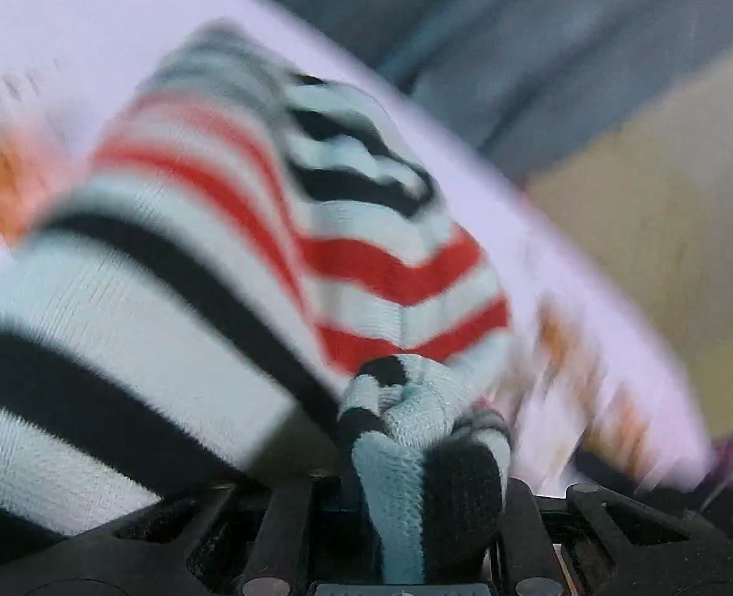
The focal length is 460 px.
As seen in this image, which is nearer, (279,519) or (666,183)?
(279,519)

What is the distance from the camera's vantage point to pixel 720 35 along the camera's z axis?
1018 mm

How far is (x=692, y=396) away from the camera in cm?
218.7

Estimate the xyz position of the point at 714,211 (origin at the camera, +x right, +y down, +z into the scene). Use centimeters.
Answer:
(148.4, -41.6, 158.4)

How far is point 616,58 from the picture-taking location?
1154 millimetres

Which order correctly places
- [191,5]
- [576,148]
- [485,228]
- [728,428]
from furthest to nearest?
[728,428]
[576,148]
[485,228]
[191,5]

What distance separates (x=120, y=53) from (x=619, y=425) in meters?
0.55

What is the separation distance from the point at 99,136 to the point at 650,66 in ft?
5.08

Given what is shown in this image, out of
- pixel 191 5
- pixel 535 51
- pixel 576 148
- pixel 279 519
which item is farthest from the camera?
pixel 576 148

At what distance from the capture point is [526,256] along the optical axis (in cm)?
50.5

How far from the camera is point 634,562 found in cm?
5.7

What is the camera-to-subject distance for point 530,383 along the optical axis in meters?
0.35

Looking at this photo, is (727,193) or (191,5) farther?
(727,193)

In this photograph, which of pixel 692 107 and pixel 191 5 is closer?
pixel 191 5

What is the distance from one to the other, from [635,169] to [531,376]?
5.069 feet

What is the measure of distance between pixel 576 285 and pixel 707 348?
2.33 m

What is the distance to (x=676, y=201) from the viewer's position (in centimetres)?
157.5

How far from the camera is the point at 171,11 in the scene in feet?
0.94

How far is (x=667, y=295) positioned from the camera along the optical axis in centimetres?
192.5

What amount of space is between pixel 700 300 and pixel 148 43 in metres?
2.50

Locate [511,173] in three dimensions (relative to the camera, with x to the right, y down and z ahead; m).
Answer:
(0.469, -0.419, 1.452)

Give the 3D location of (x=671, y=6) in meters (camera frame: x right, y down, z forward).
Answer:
(0.911, -0.949, 1.007)

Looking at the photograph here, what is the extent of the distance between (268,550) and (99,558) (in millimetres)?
30
